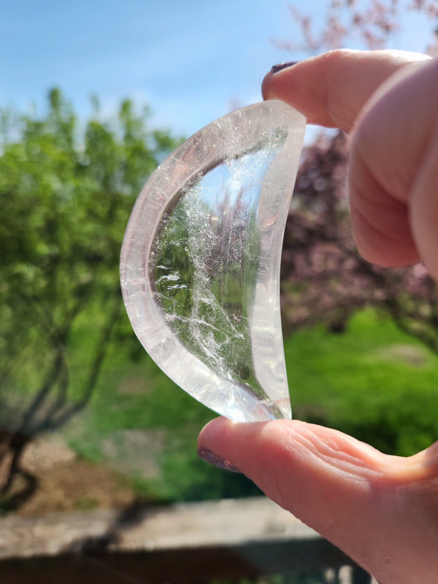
The true width of the shallow crystal tray is 1.5 inches.
The longest side of the shallow crystal tray is approximately 2.8 inches.
The shallow crystal tray sits 5.7 inches from the camera.
